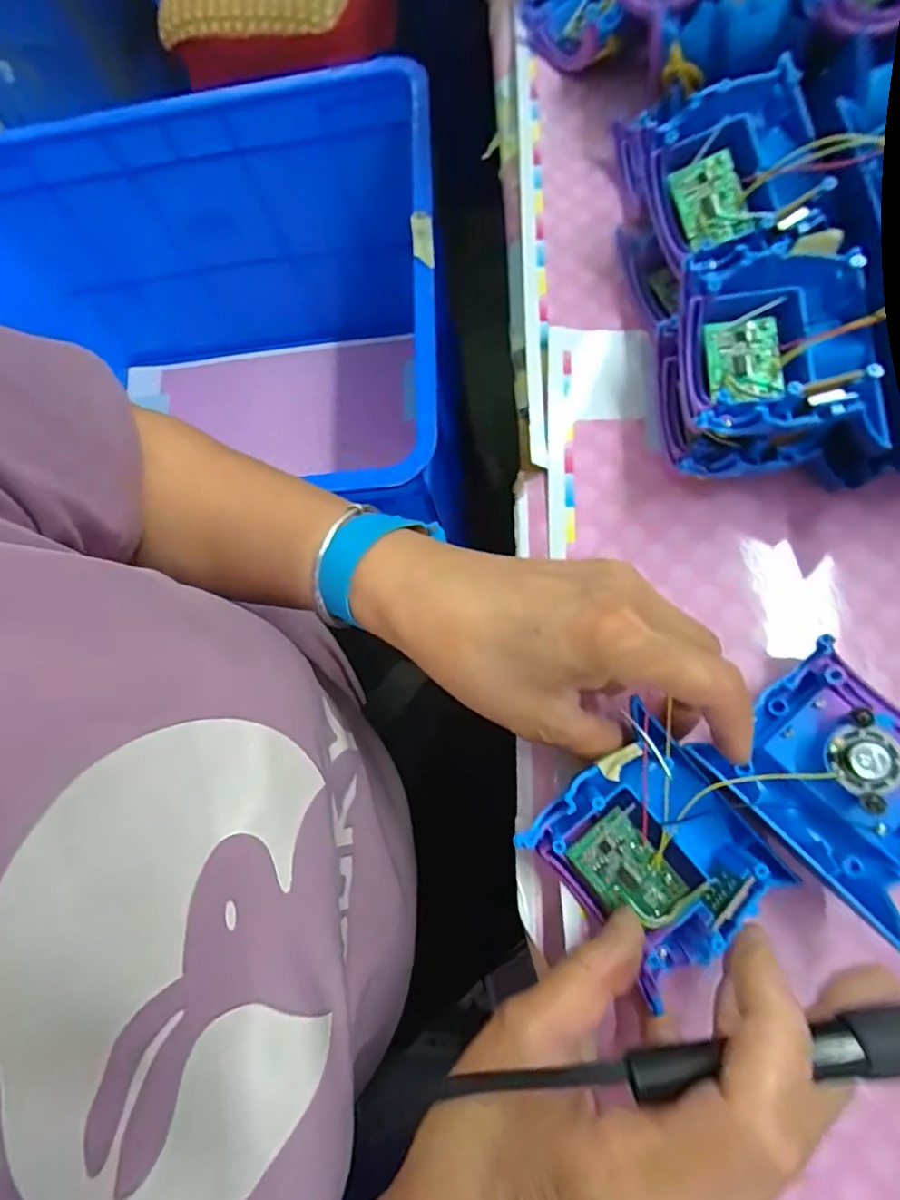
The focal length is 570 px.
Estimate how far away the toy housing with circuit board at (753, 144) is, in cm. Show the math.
Opposite edges: (628, 207), (809, 109)
Physical span ≈ 10.1 cm
Apparent span = √((809 − 628)² + (207 − 109)²) = 206 px
Depth = focal length × physical span ÷ apparent span = 570 × 10.1 ÷ 206 = 27.9 cm
